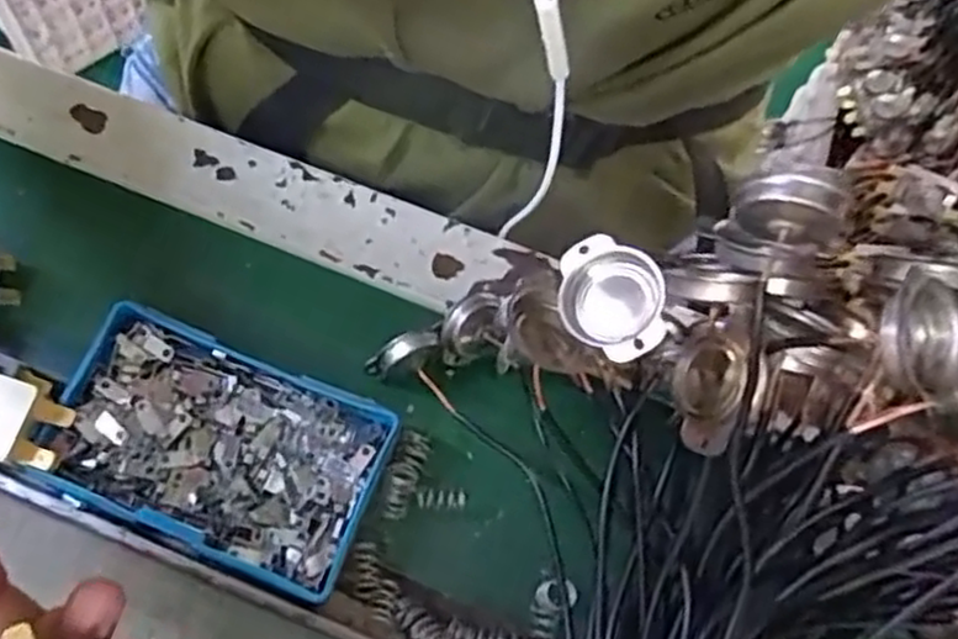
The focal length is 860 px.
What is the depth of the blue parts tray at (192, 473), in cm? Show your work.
Opposite edges: (65, 386), (363, 514)
Real span ≈ 11.8 cm
Span in pixels = √((363 − 65)² + (514 − 386)²) = 324 px
Depth = focal length × real span / span in pixels = 860 × 11.8 / 324 = 31.3 cm
